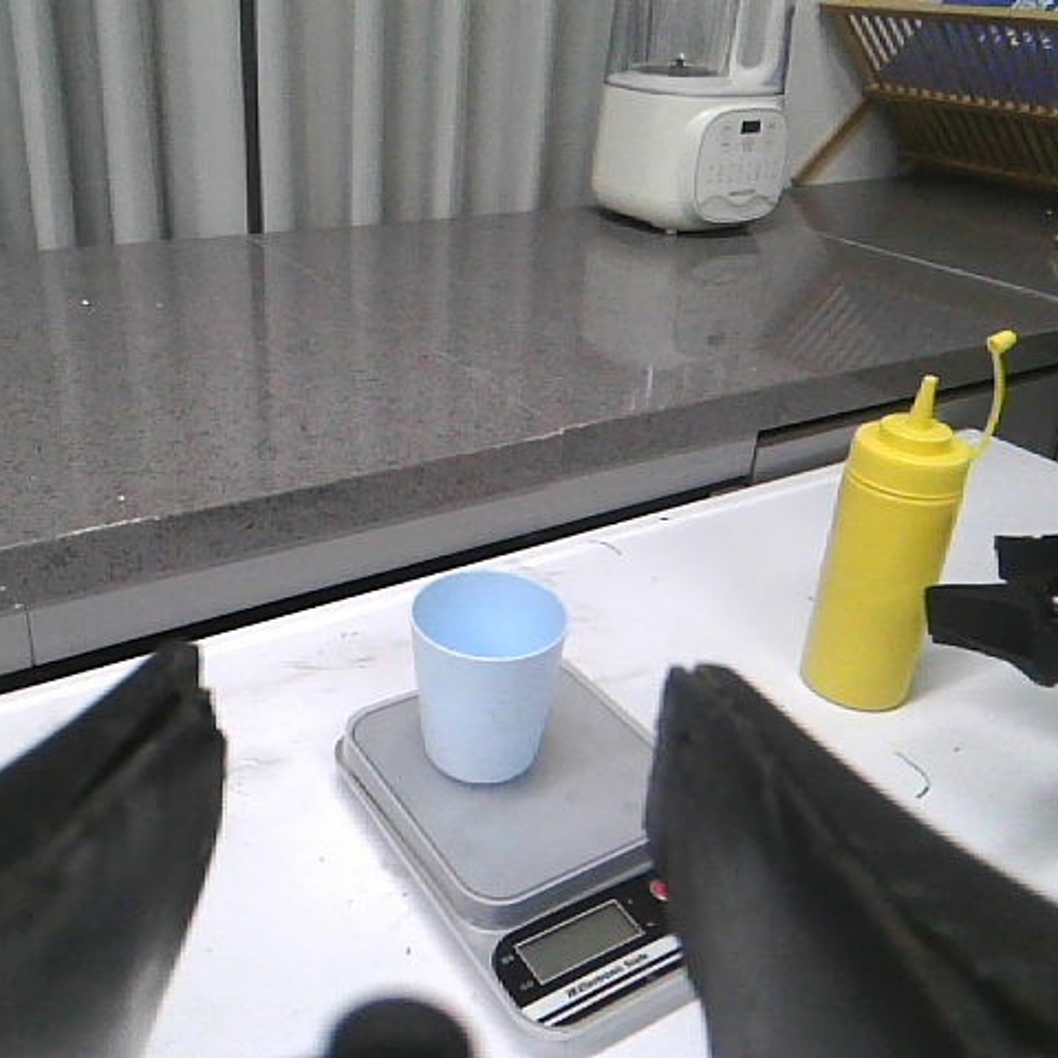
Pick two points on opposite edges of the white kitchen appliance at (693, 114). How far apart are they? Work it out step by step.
Physical size: about 21.8 cm
Endpoints: (602, 110), (783, 118)
Apparent size = sqrt((783 - 602)^2 + (118 - 110)^2) = 181 px
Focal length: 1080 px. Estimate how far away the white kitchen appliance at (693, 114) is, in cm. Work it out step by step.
Distance = focal length * physical size / apparent size = 1080 * 21.8 / 181 = 130.1 cm
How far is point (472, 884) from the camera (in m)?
0.474
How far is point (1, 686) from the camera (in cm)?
64.1
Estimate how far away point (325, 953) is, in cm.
48.0
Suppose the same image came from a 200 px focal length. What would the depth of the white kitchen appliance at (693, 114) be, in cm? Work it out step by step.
Distance = focal length * physical size / apparent size = 200 * 21.8 / 181 = 24.1 cm
